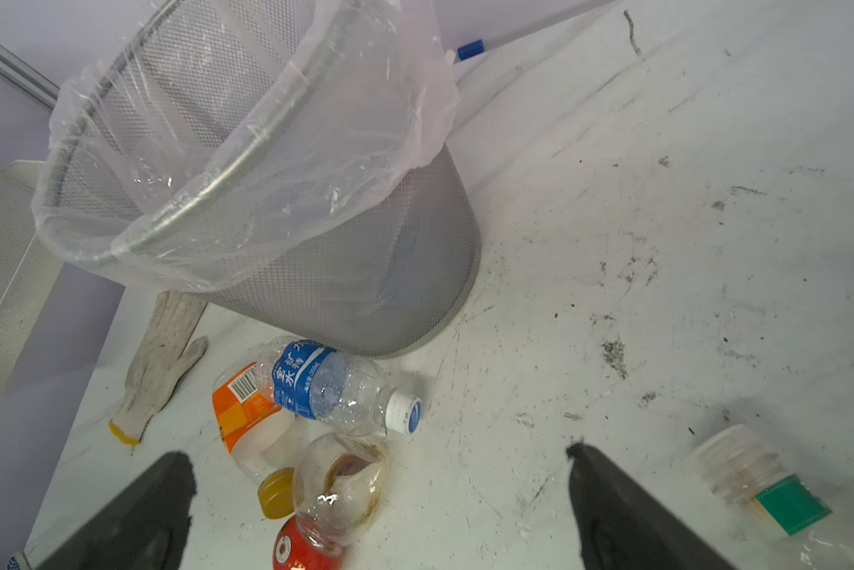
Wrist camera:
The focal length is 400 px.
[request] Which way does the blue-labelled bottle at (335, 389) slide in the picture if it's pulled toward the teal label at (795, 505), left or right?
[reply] Right
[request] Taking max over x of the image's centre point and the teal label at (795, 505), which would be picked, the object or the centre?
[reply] The object
